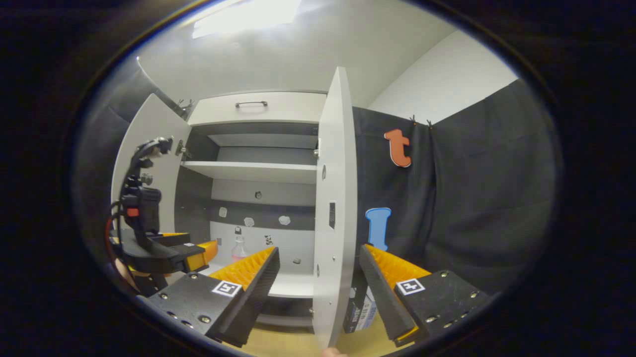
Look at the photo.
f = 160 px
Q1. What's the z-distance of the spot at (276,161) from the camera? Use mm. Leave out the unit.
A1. 688

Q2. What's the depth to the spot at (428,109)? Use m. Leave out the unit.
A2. 0.951

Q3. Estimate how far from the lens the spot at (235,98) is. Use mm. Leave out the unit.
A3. 442

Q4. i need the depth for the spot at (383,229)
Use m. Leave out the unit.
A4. 0.728

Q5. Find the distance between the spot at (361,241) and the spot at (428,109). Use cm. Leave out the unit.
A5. 126.2

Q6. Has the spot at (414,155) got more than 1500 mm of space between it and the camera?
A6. no

